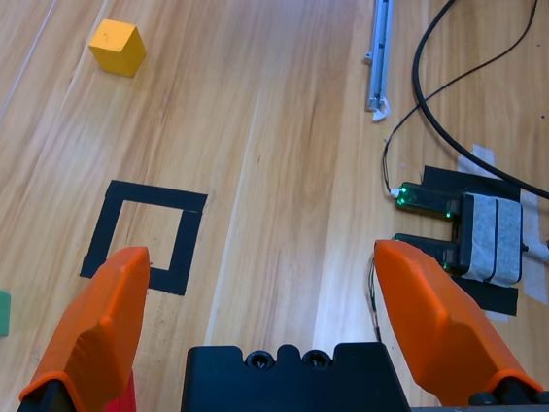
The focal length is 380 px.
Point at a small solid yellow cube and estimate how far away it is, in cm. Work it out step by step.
Location: (118, 48)
Edges: (91, 41), (145, 54)
Apparent span = √((145 − 91)² + (54 − 41)²) = 56 px
True span ≈ 5.8 cm
Distance = focal length × true span / apparent span = 380 × 5.8 / 56 = 39.4 cm
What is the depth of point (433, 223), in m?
0.350
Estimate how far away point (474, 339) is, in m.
0.088
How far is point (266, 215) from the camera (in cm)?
36.6
